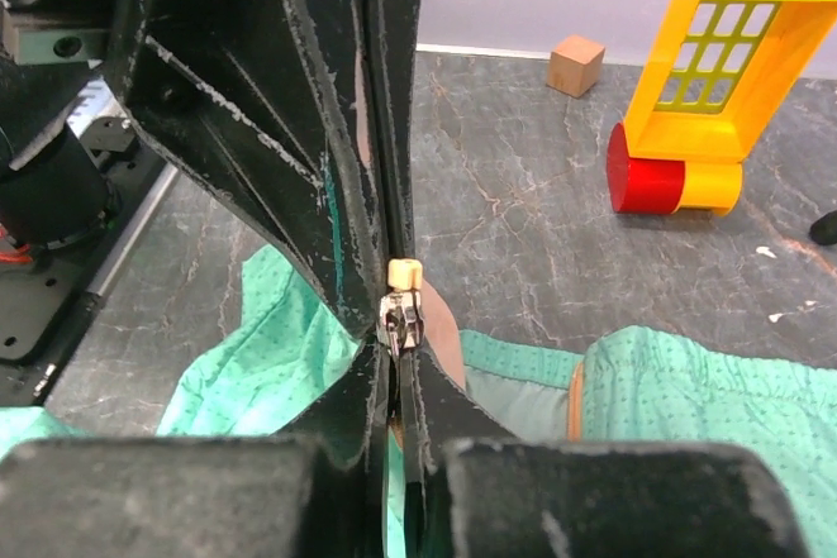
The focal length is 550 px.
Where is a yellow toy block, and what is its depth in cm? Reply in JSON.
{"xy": [742, 85], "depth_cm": 28.9}
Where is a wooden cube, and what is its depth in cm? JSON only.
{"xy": [575, 65], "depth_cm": 39.8}
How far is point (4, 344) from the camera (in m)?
0.289
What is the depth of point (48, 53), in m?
0.116
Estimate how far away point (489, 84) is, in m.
0.428
